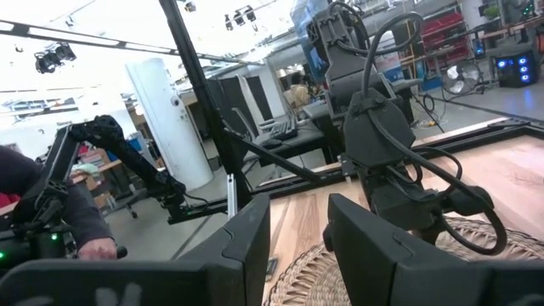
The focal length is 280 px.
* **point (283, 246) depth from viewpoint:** 0.542 m
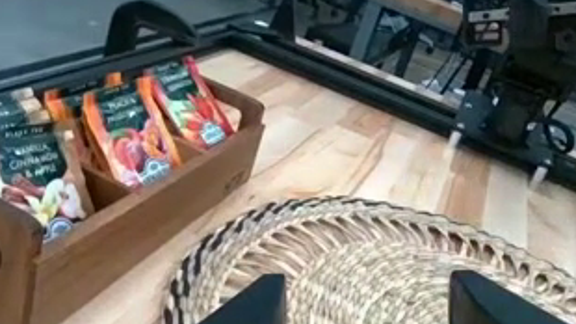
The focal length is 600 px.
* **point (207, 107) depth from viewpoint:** 0.452 m
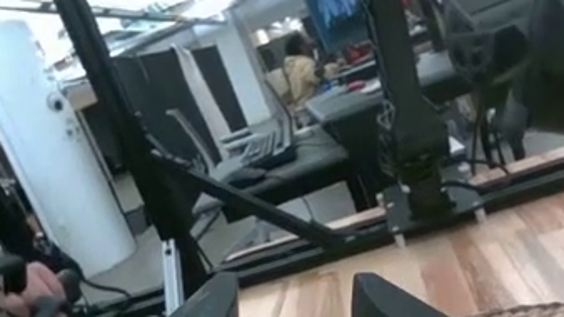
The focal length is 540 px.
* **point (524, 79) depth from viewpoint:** 0.386 m
